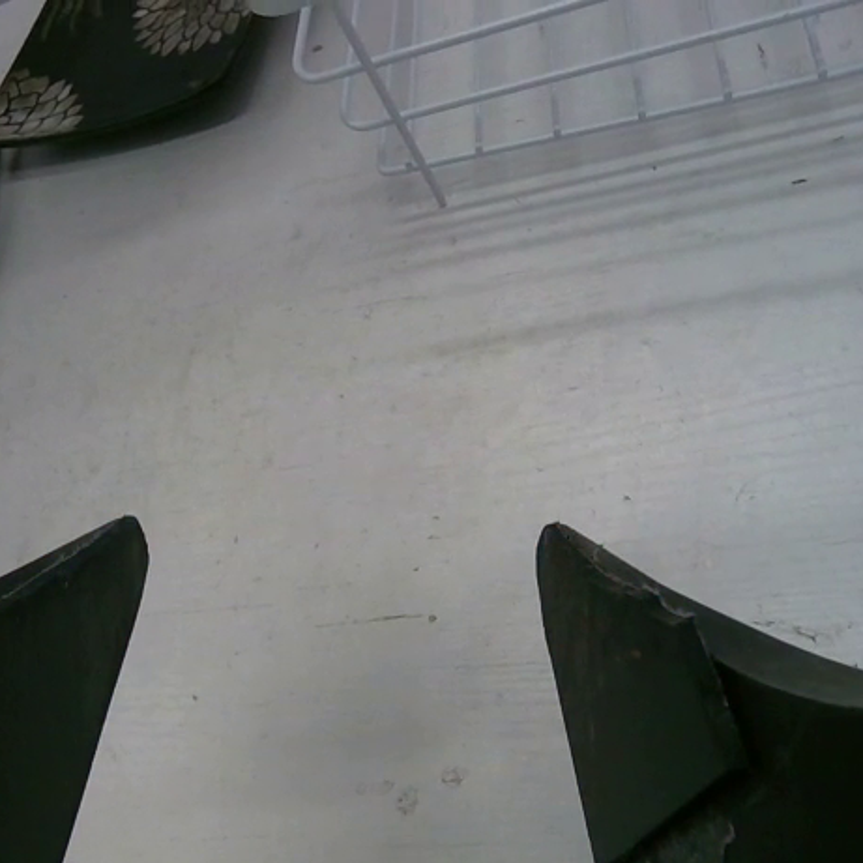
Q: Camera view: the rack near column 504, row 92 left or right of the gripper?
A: Right, as far as I can tell.
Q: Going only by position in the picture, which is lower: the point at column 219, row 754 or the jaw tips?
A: The point at column 219, row 754 is lower in the picture.
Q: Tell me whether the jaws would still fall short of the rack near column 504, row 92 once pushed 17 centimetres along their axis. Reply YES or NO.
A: YES
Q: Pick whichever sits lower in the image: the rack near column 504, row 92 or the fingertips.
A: In the image, the fingertips appear lower than the rack near column 504, row 92.
